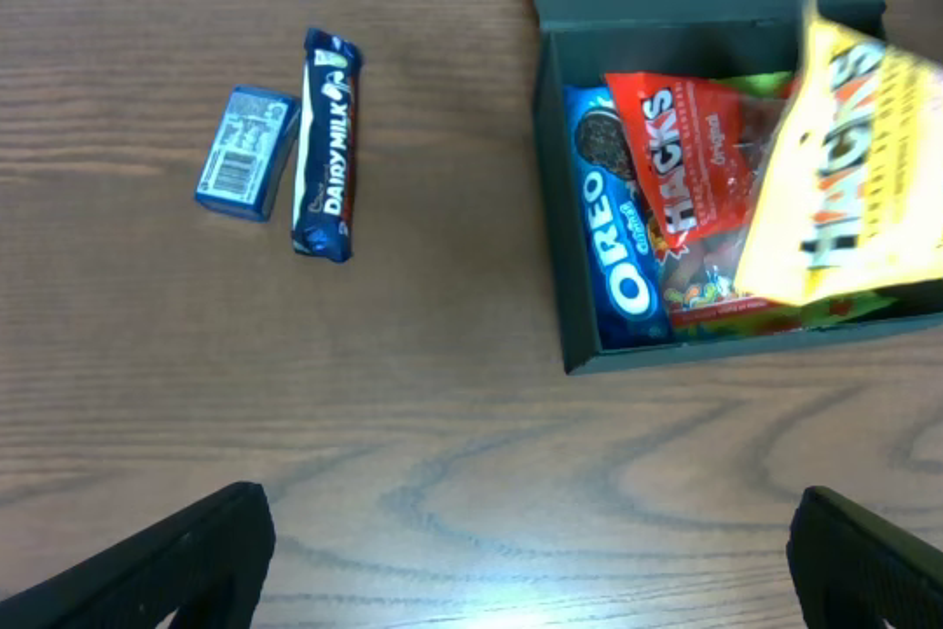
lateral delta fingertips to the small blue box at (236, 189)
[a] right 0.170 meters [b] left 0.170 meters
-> [b]
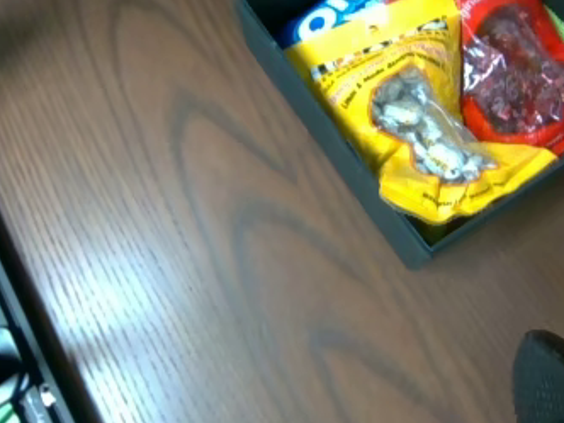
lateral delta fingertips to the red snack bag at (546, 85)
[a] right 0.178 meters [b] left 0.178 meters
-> [a]
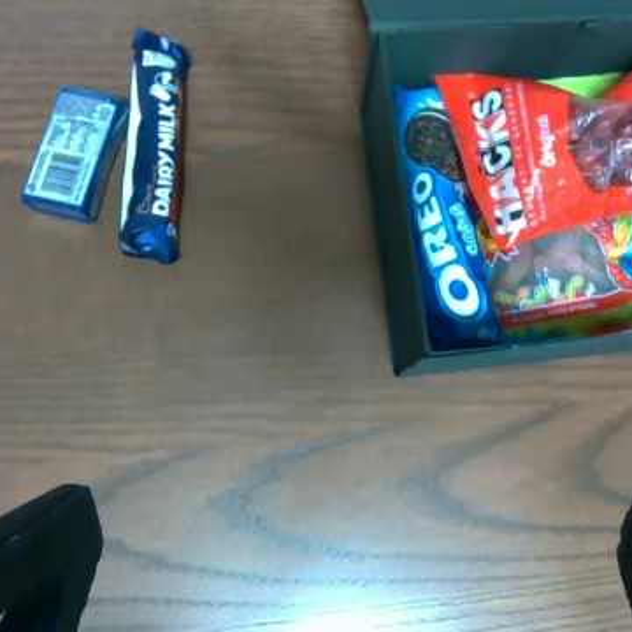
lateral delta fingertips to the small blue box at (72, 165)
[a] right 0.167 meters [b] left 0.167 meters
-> [b]
